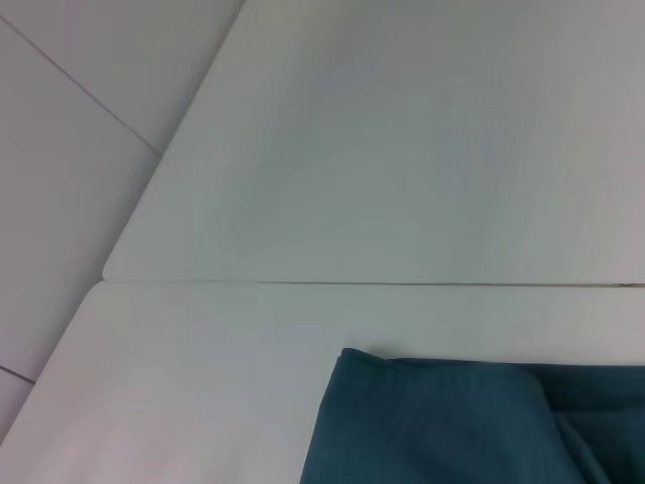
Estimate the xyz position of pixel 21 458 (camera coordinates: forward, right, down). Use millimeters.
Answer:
(731, -365, 255)

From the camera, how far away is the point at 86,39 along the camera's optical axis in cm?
91.1

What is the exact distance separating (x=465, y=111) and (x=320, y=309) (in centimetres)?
24.6

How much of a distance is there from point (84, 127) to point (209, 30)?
1.019 feet

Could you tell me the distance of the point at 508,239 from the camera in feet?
1.64

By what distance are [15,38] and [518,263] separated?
73.5cm

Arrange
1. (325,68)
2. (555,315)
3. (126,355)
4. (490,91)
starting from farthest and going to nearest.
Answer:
(325,68), (126,355), (490,91), (555,315)

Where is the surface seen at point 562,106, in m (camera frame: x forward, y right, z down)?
(0.546, 0.207, -0.122)

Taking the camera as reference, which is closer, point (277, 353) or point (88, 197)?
point (277, 353)

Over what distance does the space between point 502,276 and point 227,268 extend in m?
0.34

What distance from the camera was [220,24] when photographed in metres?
1.11

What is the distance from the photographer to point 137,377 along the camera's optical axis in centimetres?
68.6

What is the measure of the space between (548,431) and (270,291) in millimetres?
321

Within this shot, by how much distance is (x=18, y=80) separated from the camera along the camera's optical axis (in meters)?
0.83

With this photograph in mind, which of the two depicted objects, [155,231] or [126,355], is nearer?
[126,355]

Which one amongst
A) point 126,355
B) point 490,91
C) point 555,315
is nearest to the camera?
point 555,315

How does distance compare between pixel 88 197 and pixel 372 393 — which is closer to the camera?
pixel 372 393

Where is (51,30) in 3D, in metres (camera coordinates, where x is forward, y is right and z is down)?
(0.873, -0.392, -0.302)

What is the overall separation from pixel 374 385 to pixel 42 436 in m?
0.46

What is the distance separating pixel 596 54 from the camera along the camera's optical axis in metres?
0.56

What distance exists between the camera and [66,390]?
0.76 m

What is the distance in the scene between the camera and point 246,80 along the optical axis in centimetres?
95.5

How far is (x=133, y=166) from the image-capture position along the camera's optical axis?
0.96 m
